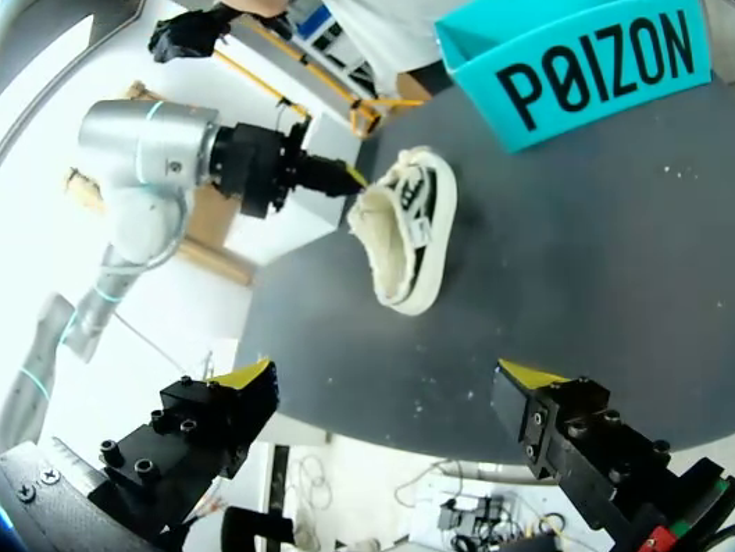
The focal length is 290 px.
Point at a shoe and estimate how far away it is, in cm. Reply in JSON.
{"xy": [400, 218], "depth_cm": 34.1}
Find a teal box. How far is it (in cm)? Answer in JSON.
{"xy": [532, 85], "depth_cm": 27.4}
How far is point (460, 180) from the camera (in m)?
0.429
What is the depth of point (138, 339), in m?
1.052
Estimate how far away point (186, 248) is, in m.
1.250
